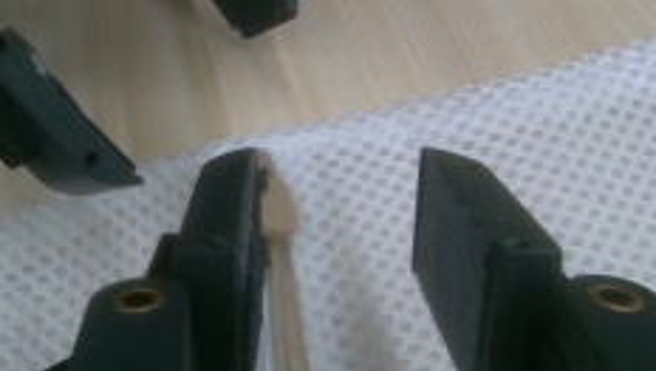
1. Give the depth of the point at (651, 196) relative to the camera.
A. 6.0 in
B. 3.2 in
A
2. Is the point at (360, 259) farther from the camera than the point at (533, 26), or is it the other way around?
A. the point at (360, 259)
B. the point at (533, 26)
B
3. quick check: the point at (205, 233) or the point at (340, 1) closer to cam?
A. the point at (340, 1)
B. the point at (205, 233)
B
4. Say how far the point at (137, 26) is from the point at (651, 196).
A. 10.3 in
B. 17.9 in
C. 3.4 in
D. 5.9 in
D
5. what depth is the point at (137, 26) at
A. 13.4 in
B. 45.2 in
C. 24.6 in
D. 7.3 in
D
6. What is the distance between the camera and the point at (326, 89)?
A. 6.9 in
B. 12.4 in
A
7. Between the point at (326, 89) and the point at (533, 26), how far is it?
A. 5.0 in
B. 0.6 in
C. 1.2 in
D. 2.5 in
D
